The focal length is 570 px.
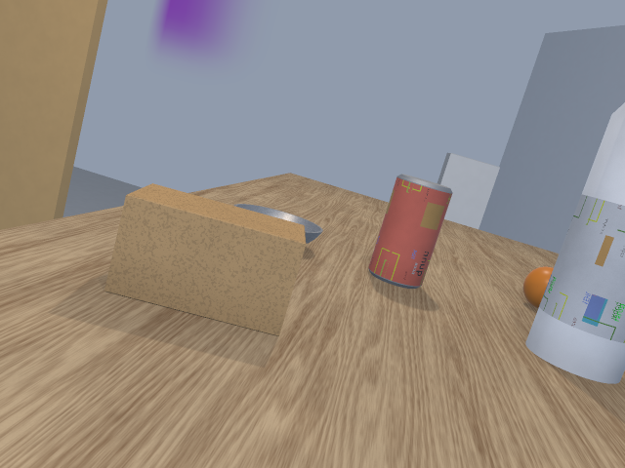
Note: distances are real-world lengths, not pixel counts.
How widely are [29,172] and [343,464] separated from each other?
6.988 feet

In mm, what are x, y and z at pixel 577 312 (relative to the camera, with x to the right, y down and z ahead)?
(237, 70, 509)

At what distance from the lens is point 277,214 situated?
0.739m

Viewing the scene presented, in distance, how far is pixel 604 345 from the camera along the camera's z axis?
50.2 centimetres

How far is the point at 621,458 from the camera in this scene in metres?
0.362

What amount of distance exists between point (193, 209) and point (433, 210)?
32.2cm

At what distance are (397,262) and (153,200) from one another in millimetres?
334

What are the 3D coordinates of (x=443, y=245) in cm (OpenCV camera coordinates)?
(25.1, 2.1, 108.5)

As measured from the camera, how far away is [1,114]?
207.2cm

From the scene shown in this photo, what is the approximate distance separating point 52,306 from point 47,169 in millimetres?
1934

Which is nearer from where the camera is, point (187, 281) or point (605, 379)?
point (187, 281)

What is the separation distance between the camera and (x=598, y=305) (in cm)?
50.0

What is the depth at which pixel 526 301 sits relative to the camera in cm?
77.5

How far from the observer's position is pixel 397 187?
644 mm

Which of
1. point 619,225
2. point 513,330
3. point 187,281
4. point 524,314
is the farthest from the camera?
point 524,314

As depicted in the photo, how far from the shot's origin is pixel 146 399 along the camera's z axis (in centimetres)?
27.3

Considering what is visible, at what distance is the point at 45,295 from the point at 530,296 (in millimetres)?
591

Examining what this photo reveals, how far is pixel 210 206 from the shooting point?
41.7 cm

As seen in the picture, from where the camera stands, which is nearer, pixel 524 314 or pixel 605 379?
pixel 605 379

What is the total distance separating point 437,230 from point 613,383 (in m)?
0.231

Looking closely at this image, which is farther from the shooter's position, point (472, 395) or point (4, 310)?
point (472, 395)

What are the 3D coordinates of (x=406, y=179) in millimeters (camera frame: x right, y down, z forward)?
(105, -60, 634)

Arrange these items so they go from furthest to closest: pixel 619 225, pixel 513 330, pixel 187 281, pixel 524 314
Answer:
1. pixel 524 314
2. pixel 513 330
3. pixel 619 225
4. pixel 187 281
